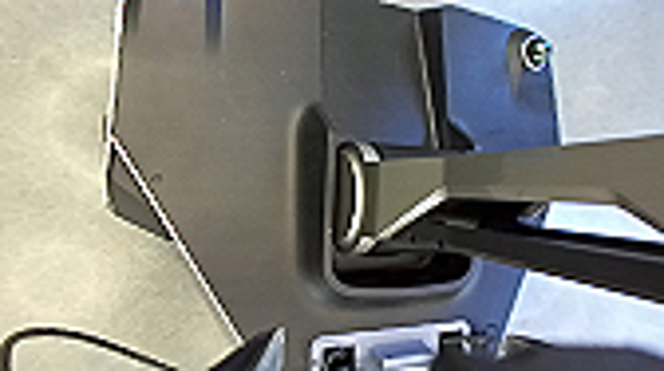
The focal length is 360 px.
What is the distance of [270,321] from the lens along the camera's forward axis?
0.387 meters

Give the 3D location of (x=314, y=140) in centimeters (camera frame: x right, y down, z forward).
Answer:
(-2.0, -5.3, 41.5)

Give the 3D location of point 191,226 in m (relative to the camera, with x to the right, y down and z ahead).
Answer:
(-0.147, 0.044, 0.377)

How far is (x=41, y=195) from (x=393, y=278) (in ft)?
1.939

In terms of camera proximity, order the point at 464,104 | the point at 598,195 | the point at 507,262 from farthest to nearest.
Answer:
the point at 464,104 → the point at 507,262 → the point at 598,195

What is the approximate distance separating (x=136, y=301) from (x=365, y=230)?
512 millimetres

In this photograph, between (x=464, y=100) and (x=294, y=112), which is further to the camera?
(x=464, y=100)

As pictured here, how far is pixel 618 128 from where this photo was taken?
112.6cm

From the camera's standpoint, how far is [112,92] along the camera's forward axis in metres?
0.371

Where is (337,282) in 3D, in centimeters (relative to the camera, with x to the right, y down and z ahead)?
(0.7, 10.7, 39.6)

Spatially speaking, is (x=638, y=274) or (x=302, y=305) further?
(x=302, y=305)

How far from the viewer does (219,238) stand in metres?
0.384

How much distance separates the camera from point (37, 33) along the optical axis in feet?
1.941

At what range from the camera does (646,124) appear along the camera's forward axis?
1175 millimetres

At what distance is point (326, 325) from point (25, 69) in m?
0.633

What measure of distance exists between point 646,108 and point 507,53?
96.0 centimetres

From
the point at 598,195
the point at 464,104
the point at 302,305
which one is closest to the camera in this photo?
the point at 598,195

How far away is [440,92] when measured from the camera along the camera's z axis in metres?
0.533

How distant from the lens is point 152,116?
0.379 m

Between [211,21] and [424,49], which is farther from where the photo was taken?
[424,49]

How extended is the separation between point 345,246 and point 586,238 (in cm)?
21.3

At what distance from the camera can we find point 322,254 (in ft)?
1.308

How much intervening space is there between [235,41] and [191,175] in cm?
16.5
